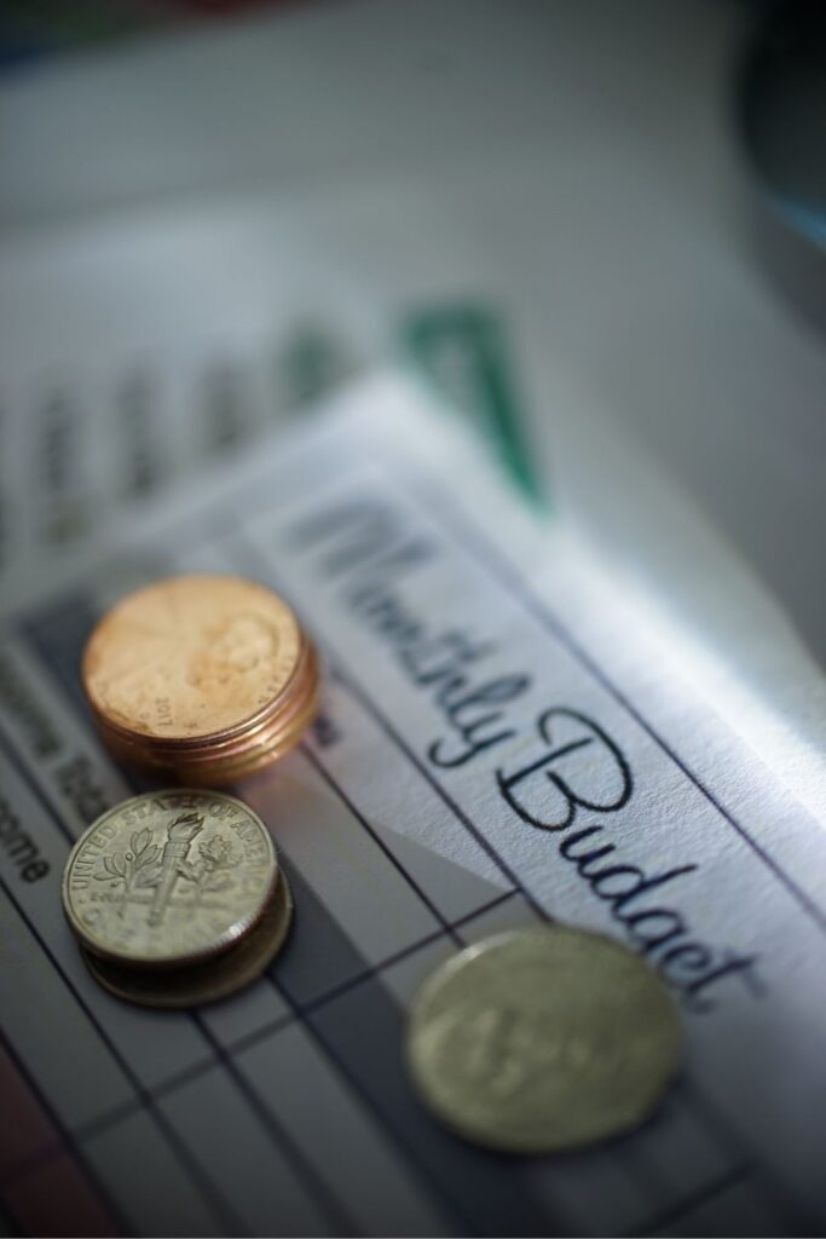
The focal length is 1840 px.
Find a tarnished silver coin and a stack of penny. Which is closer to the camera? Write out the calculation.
Tarnished silver coin: pixel (544, 1039), depth ≈ 13.9 cm
Stack of penny: pixel (201, 679), depth ≈ 16.1 cm
Comparison: 13.9 < 16.1
Answer: tarnished silver coin
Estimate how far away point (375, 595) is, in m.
0.173
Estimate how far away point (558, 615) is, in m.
0.168
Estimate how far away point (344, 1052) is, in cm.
14.3
